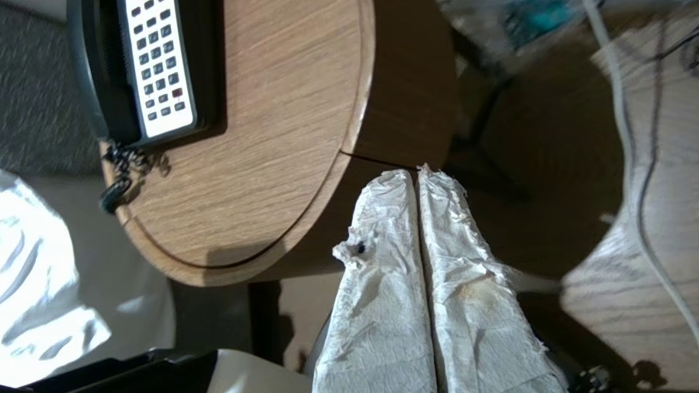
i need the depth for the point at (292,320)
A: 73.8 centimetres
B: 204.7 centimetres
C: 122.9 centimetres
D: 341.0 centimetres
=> C
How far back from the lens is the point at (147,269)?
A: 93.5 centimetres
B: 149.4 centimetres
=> A
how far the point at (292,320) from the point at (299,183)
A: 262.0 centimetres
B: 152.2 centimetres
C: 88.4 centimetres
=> C
